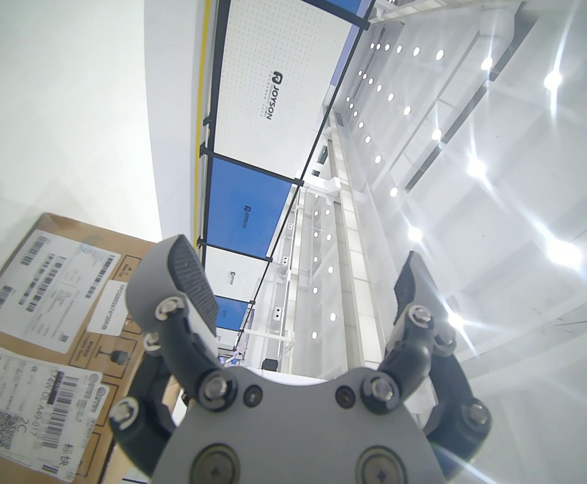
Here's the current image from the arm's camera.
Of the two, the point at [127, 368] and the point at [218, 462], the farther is the point at [127, 368].
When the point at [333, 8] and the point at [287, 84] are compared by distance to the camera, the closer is the point at [333, 8].
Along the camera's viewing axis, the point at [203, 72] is 182cm out.
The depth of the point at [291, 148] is 229cm.
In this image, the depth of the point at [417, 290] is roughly 9cm.
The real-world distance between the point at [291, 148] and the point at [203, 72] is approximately 101cm.
